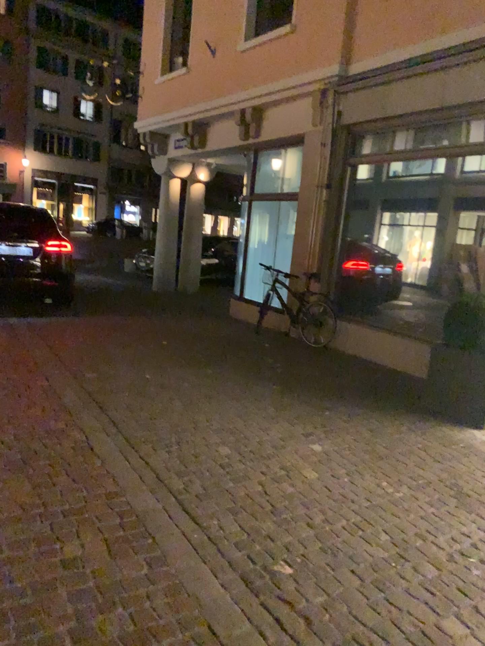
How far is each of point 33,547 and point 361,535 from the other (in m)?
1.55

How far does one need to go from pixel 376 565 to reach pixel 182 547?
890 mm

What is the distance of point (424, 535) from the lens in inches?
106

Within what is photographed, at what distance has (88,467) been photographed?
3.17 meters

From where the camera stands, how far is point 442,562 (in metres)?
2.48

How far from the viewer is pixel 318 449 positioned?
3684 millimetres

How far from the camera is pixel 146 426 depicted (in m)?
3.90

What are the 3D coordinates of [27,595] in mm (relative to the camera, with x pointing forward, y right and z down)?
(2029, -813, 1065)

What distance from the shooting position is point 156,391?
15.5ft

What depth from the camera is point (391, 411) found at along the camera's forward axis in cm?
458

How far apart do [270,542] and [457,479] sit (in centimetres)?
147

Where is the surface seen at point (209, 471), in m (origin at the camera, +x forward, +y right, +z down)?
(3.25, -0.19, 0.95)

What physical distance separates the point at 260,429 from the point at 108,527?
1.64 m

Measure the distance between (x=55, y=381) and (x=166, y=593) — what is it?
119 inches

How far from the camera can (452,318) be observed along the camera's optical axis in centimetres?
457

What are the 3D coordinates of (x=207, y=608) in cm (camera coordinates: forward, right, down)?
(207, -13, 113)

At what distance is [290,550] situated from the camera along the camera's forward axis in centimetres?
250
